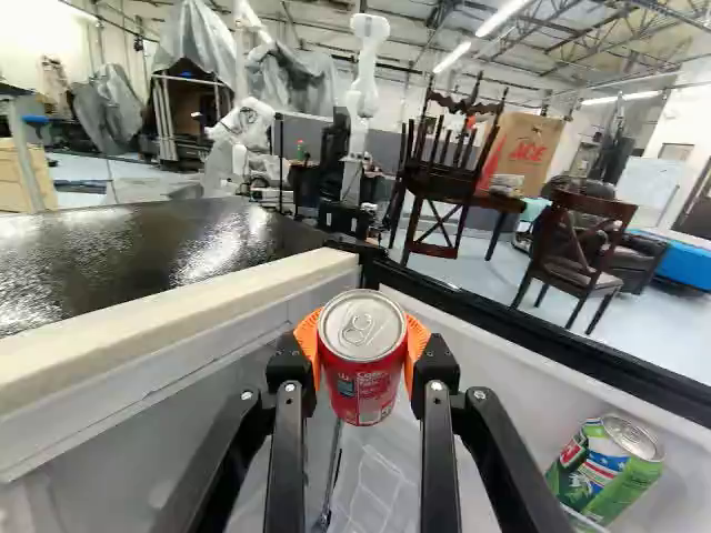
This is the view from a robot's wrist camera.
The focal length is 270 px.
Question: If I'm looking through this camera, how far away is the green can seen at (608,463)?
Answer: 0.229 metres.

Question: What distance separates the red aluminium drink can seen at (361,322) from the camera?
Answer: 0.171 metres.

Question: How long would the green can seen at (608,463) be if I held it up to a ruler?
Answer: 0.103 metres.

